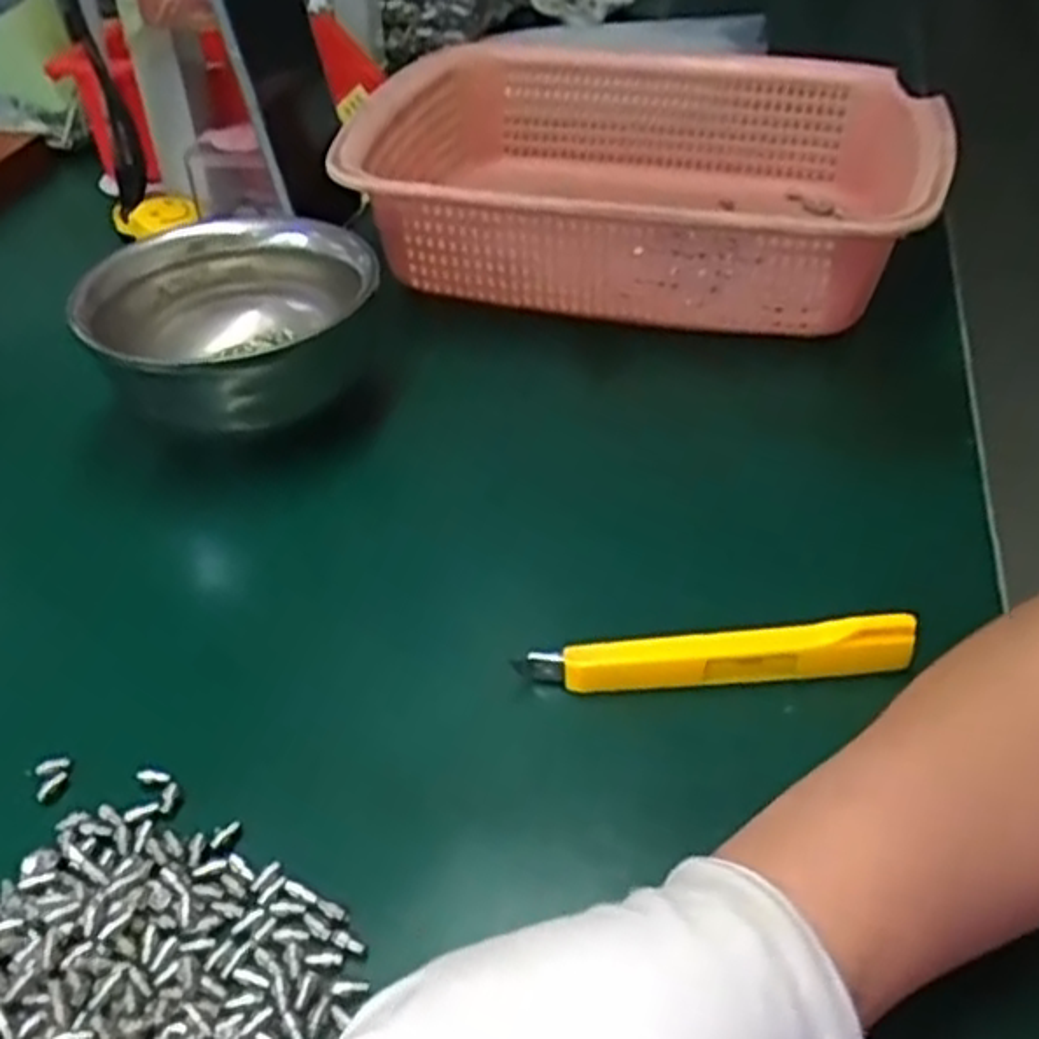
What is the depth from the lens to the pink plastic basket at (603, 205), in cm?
56.4
